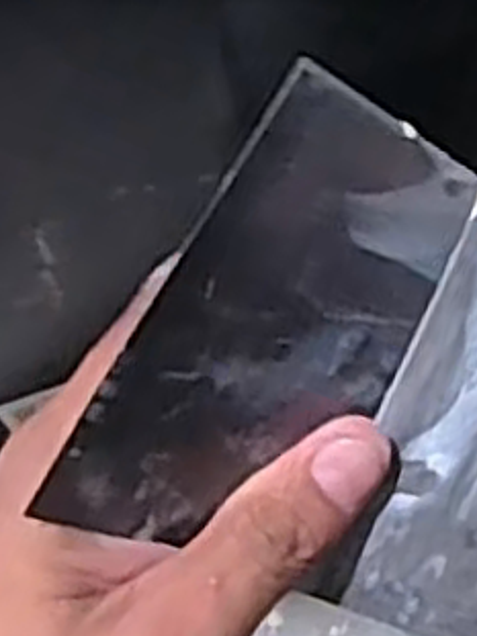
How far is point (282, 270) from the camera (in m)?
0.26
